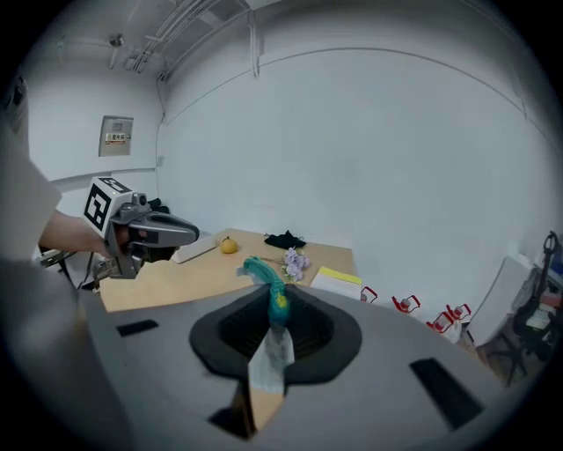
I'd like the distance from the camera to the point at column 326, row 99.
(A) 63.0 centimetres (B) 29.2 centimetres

(A) 63.0 centimetres

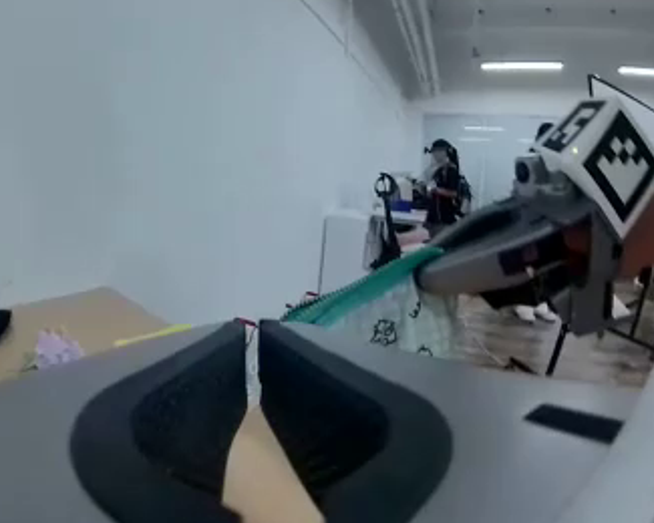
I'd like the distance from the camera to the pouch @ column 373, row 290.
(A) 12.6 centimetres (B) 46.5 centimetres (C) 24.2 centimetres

(C) 24.2 centimetres

